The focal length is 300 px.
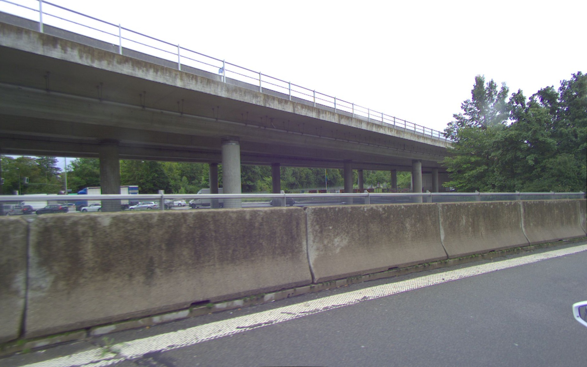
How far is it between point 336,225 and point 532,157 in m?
15.6

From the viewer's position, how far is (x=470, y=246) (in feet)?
19.6

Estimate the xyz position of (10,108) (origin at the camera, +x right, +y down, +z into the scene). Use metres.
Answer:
(-11.09, -2.88, 11.71)

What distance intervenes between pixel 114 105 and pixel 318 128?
577 inches

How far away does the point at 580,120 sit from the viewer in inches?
576

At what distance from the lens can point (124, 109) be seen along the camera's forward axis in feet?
47.7

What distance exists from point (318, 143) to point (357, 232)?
21.3 m

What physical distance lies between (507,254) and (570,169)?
34.8ft

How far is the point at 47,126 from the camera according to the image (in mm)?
18188

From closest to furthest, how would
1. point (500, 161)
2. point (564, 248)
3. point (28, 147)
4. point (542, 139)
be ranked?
1. point (564, 248)
2. point (542, 139)
3. point (500, 161)
4. point (28, 147)

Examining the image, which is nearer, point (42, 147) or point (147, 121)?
point (147, 121)

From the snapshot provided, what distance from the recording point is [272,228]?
156 inches

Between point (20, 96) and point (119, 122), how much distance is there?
141 inches

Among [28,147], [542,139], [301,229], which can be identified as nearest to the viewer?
[301,229]

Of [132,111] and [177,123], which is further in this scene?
[177,123]

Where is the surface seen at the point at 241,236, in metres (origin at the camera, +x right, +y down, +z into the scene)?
(-0.68, 0.60, 3.71)

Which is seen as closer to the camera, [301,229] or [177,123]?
[301,229]

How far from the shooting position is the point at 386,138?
30.4 metres

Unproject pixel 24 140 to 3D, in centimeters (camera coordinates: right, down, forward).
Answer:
(-1981, -318, 2203)

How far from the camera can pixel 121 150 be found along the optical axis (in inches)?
1114

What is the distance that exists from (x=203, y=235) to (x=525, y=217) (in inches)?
305

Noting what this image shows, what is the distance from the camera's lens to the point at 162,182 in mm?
70035

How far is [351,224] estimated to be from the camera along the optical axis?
4657 mm
